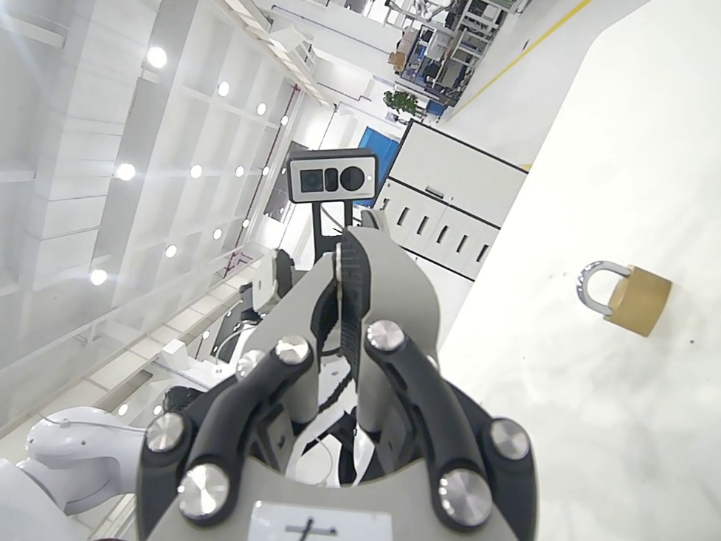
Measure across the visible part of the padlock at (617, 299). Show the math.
Physical span ≈ 4.4 cm
Endpoints: (608, 321), (633, 265)
Span in pixels = √((633 − 608)² + (321 − 265)²) = 61 px
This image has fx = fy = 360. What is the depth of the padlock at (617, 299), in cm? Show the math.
Depth = focal length × physical span / span in pixels = 360 × 4.4 / 61 = 26.0 cm
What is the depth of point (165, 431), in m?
0.071
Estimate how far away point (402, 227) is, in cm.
202.3
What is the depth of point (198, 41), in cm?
403.5
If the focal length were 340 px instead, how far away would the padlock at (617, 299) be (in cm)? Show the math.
Depth = focal length × physical span / span in pixels = 340 × 4.4 / 61 = 24.5 cm
